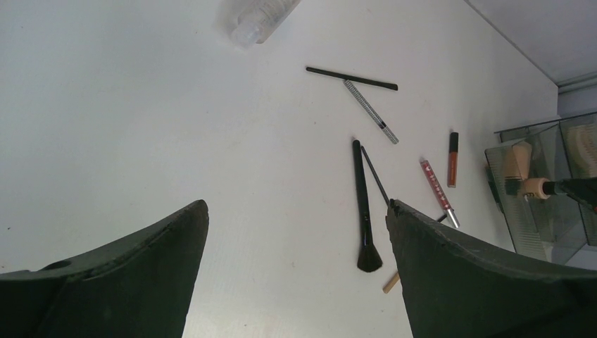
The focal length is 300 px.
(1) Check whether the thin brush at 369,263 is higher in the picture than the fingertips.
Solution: No
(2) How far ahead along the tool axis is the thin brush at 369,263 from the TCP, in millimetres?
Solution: 90 mm
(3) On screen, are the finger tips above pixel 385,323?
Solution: Yes
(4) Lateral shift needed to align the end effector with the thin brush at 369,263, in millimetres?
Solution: Right 102 mm
